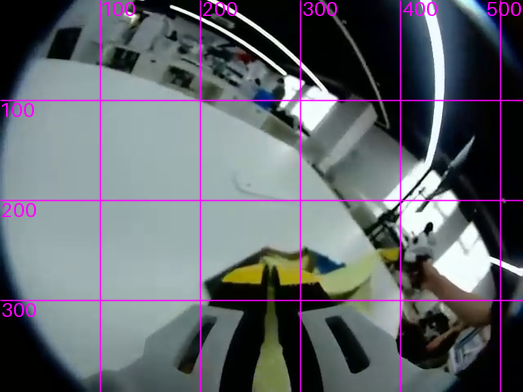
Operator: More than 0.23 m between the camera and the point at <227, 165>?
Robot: Yes.
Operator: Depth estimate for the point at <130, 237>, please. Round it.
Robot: About 0.15 m.
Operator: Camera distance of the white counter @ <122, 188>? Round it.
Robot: About 0.18 m.
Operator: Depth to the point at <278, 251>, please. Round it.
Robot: About 0.30 m.
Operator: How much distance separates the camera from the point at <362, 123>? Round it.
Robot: About 3.79 m.
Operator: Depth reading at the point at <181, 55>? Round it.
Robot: About 3.32 m.
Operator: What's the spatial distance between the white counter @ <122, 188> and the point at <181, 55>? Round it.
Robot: About 5.46 m.
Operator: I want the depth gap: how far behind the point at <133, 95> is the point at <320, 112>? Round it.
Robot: About 4.36 m.
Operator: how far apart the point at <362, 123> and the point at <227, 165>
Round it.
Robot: About 4.54 m.
